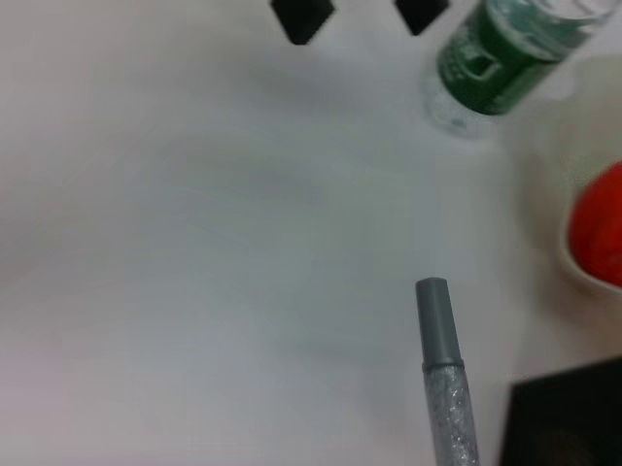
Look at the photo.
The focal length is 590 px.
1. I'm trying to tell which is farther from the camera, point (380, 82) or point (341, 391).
point (380, 82)
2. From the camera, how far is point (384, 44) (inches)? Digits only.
15.6
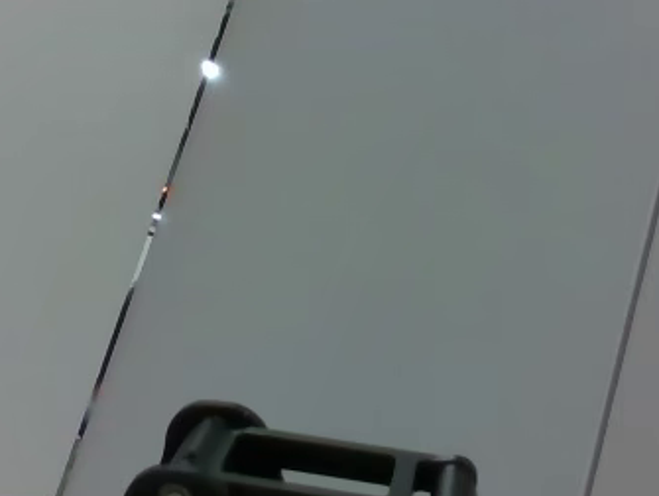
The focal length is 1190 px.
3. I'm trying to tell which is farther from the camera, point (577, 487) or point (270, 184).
point (270, 184)
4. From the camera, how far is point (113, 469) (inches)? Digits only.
31.6
